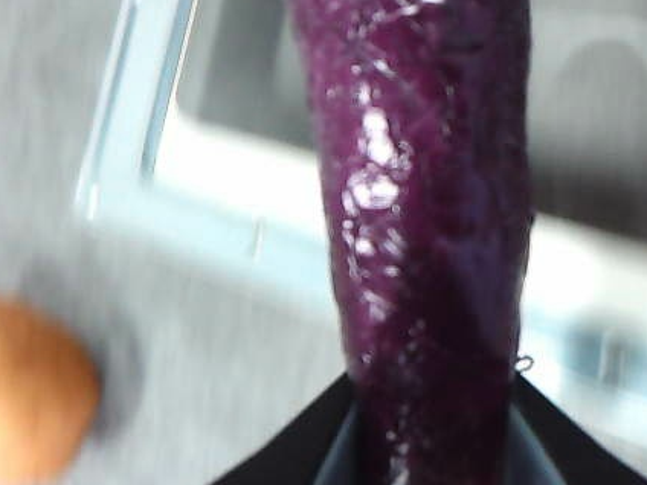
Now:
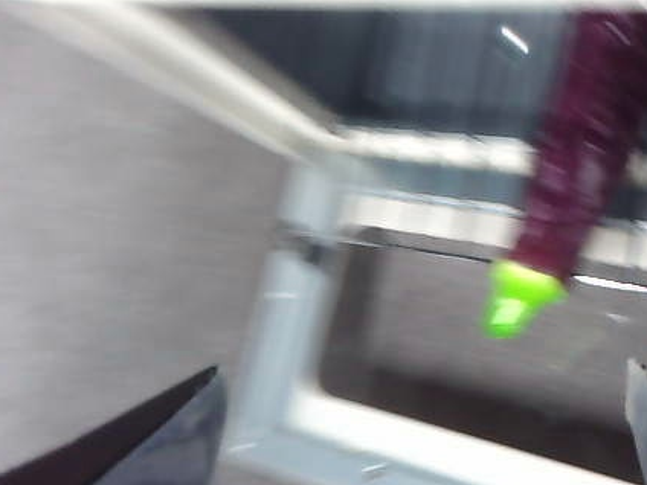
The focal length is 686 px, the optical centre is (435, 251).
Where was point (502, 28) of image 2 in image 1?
out of view
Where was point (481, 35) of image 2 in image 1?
out of view
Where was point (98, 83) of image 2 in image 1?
out of view
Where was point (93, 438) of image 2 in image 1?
on the gripper
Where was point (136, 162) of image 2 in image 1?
out of view
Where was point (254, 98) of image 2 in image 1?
out of view
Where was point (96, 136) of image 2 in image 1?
out of view
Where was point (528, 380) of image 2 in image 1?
hidden
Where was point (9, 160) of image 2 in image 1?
out of view
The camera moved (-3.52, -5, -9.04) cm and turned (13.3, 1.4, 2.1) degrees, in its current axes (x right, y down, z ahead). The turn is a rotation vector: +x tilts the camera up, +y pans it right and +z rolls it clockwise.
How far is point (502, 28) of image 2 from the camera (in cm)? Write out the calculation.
In image 1: out of view, so can't triangulate
Depth ≈ 32.7 cm
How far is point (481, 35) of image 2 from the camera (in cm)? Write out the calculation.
In image 1: out of view, so can't triangulate
Depth ≈ 33.1 cm
